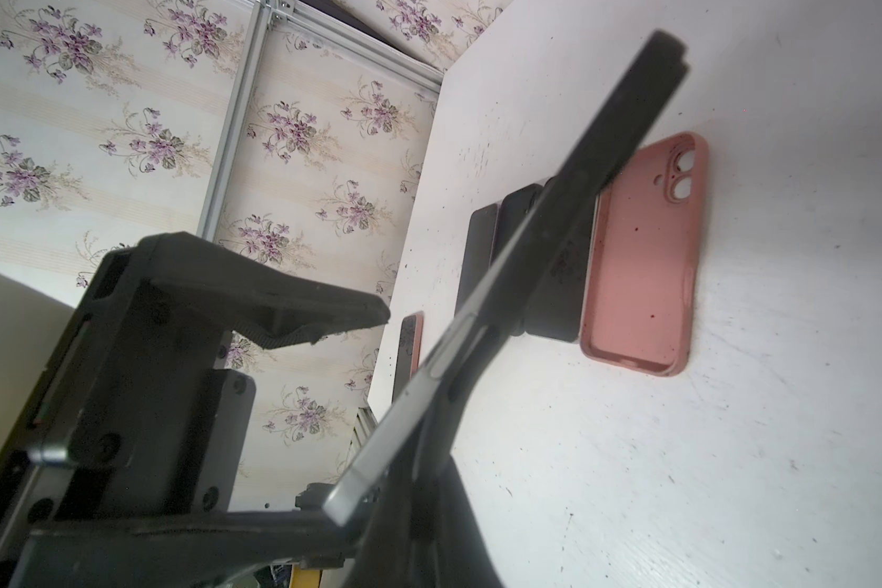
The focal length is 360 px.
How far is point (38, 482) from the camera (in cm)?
9.8
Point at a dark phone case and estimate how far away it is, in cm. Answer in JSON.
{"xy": [483, 217], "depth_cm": 46.3}
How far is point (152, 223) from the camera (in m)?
0.677
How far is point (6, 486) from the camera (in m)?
0.097
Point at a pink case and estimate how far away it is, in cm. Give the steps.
Pixel: (645, 242)
Endpoints: (592, 245), (698, 256)
Apparent size = √((698 - 592)² + (256 - 245)²) = 107 px
True size ≈ 7.4 cm
Depth = focal length · true size / apparent size = 360 · 7.4 / 107 = 24.9 cm
